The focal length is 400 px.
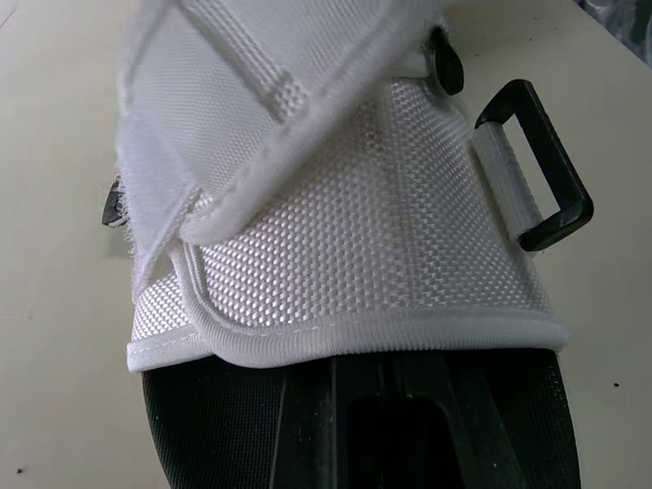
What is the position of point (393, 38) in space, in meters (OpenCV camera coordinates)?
(0.011, -0.036, 0.070)

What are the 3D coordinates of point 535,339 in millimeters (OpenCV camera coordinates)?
(40, 18, 78)

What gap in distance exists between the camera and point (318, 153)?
0.069m

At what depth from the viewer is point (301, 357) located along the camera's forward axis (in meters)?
0.063

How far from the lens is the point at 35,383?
7.07 inches

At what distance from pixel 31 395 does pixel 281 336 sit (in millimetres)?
176

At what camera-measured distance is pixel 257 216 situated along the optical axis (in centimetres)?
7.2

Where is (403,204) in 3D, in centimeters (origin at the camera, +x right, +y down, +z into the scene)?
(1.3, -0.7, 7.0)

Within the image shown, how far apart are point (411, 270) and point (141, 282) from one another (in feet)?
0.215

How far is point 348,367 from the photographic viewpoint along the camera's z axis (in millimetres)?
60

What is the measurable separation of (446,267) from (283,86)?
0.138 feet

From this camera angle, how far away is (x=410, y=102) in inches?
3.05

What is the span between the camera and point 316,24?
0.068 meters

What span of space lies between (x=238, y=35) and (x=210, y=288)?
0.152 feet

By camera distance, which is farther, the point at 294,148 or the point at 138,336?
the point at 138,336

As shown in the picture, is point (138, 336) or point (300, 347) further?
point (138, 336)

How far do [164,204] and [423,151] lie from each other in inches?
2.14

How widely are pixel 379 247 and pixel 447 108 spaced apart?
0.134ft

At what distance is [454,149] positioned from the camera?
8.6 centimetres

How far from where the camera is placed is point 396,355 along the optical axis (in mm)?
61
